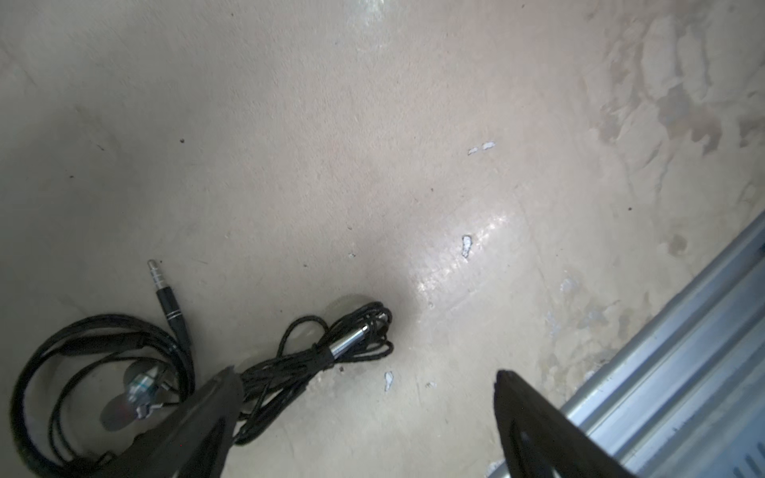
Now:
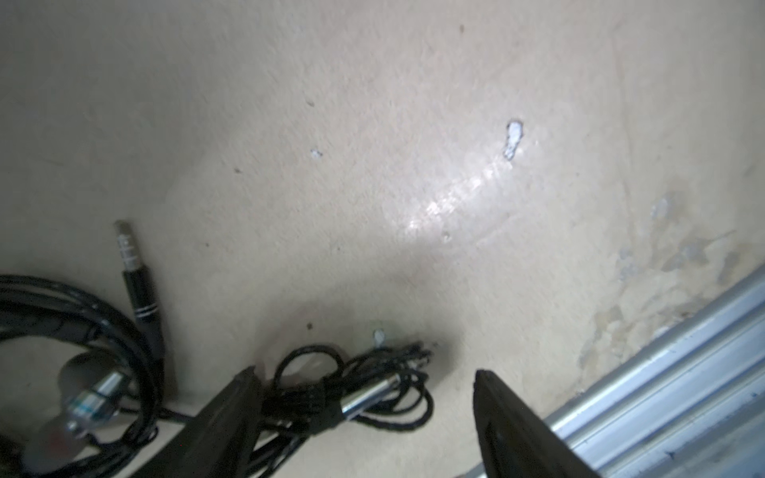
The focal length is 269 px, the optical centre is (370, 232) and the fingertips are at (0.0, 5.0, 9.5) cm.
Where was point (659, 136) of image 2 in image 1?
[554, 243]
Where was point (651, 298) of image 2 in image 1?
[575, 349]
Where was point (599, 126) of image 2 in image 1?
[517, 238]
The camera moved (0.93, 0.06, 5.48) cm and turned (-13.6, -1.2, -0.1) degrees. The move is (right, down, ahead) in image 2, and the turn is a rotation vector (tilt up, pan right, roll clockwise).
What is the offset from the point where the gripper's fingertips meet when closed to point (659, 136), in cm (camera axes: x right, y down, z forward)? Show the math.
Same point in image 1: (554, 243)
Lens distortion: small
With the camera's turn undone = (554, 243) rotated by (13.6, 1.2, 0.1) degrees = (566, 178)
Parallax in x = 566 - 659 = -93 px
Pixels from centre = 566 - 370 = 196 px
Depth = (focal length × move right - pixels from centre × move ahead) / parallax = (269 × 0.93 - 196 × 5.48) / (-93) = (250.17 - 1074.08) / (-93) = -823.91 / (-93) = 8.9 cm
Right of the camera ≈ 9.6 cm
Down from the camera ≈ -2.9 cm
From the fingertips = (right, down, depth) - fingertips = (9.6, -2.9, 8.9) - (0.0, 5.0, 9.5) = (9.6, -7.9, -0.6) cm
Between the fingers? no
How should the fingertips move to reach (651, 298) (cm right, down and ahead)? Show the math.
Same point in image 1: (575, 349)
Lens distortion: small
With the camera's turn undone = (575, 349) rotated by (13.6, 1.2, 0.1) degrees = (569, 281)
Parallax in x = 569 - 651 = -82 px
Pixels from centre = 569 - 370 = 199 px
Depth = (focal length × move right - pixels from centre × move ahead) / parallax = (269 × 0.93 - 199 × 5.48) / (-82) = (250.17 - 1090.52) / (-82) = -840.35 / (-82) = 10.2 cm
Right of the camera = (x - centre x) × depth / focal length = (651 - 370) × 10.2 / 269 = 10.7 cm
Down from the camera = (y - centre y) × depth / focal length = (298 - 232) × 10.2 / 269 = 2.5 cm
From the fingertips = (right, down, depth) - fingertips = (10.7, 2.5, 10.2) - (0.0, 5.0, 9.5) = (10.7, -2.5, 0.7) cm
Between the fingers? no
